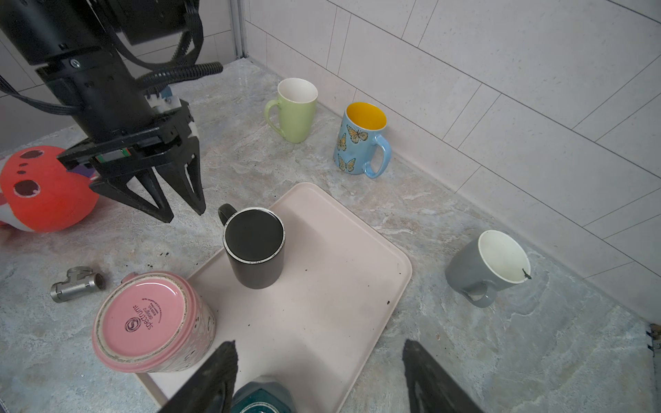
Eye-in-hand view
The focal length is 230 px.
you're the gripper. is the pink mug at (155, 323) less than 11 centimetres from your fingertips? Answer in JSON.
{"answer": false}
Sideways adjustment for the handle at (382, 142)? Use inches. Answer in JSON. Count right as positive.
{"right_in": 4.9}
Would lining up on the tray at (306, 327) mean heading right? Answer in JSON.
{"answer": false}
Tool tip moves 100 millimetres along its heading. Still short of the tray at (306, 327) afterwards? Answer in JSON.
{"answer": true}
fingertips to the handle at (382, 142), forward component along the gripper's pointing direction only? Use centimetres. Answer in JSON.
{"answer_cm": 38.9}
